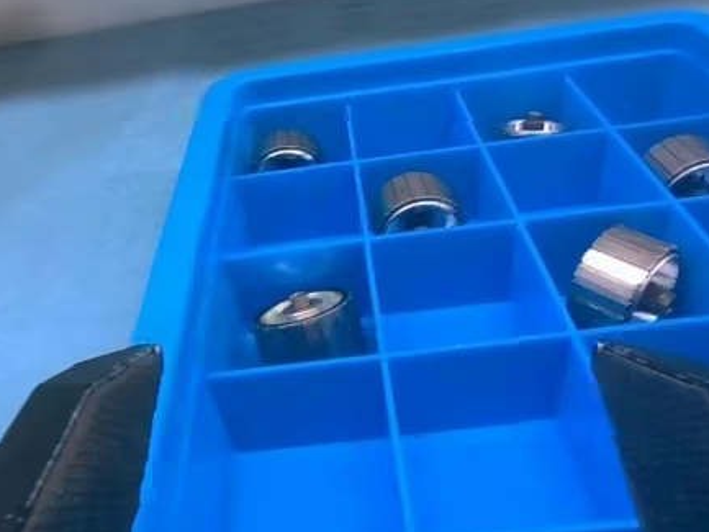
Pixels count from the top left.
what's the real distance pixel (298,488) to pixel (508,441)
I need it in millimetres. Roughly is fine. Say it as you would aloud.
Sixty-two millimetres.
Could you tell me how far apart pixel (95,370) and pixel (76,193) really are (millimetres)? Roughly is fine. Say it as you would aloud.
Three hundred seventeen millimetres.
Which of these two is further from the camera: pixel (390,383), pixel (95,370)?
Pixel (390,383).
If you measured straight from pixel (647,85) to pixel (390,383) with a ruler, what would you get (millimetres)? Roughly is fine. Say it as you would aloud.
Two hundred eight millimetres.
